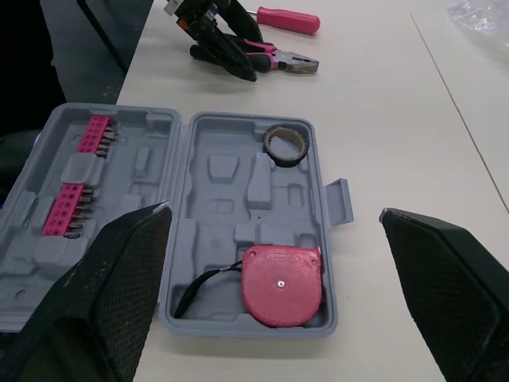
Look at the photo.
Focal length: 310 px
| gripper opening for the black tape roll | 4cm. |
